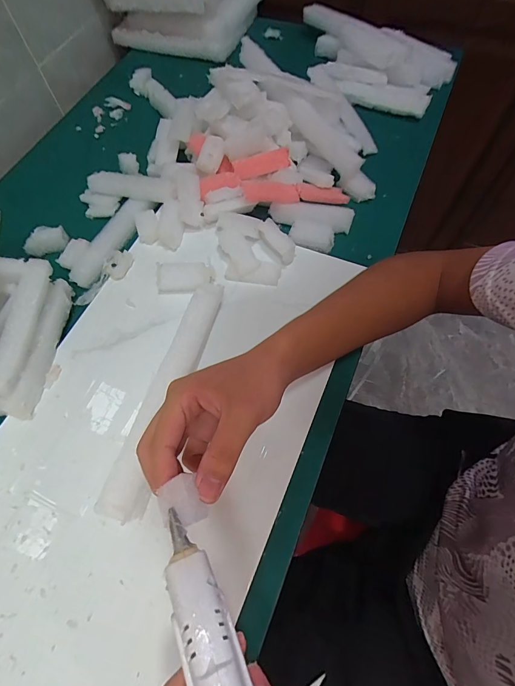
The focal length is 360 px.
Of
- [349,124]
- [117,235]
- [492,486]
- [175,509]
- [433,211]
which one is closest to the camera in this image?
[175,509]

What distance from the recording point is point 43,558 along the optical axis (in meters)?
0.321

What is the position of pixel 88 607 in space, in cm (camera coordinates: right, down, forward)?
(-14.5, 22.7, 30.6)

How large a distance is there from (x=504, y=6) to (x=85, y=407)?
0.844 meters

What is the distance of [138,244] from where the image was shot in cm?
46.2

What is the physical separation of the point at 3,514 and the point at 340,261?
0.448 meters

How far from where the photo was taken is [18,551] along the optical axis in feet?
1.063

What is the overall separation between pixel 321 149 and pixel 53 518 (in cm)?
53.6

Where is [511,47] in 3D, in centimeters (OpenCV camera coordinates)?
(42.8, -49.8, 59.8)

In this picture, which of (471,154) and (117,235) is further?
(471,154)

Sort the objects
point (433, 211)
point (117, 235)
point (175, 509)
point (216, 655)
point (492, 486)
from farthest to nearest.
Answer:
point (433, 211), point (117, 235), point (492, 486), point (175, 509), point (216, 655)

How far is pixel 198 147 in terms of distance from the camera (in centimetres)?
48.3

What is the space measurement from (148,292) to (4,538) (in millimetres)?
284

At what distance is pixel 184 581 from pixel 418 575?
339 millimetres

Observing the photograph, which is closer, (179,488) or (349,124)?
(179,488)

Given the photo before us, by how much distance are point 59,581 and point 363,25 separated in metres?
0.807

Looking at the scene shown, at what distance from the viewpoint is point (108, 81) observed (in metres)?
0.595

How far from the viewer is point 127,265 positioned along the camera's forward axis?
1.468 feet

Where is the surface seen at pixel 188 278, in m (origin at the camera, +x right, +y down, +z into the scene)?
(-0.083, -0.078, 0.425)

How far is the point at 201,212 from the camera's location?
0.461 m

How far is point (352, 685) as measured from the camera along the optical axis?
37.7 centimetres

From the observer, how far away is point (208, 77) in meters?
0.525

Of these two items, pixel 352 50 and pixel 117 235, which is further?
pixel 352 50
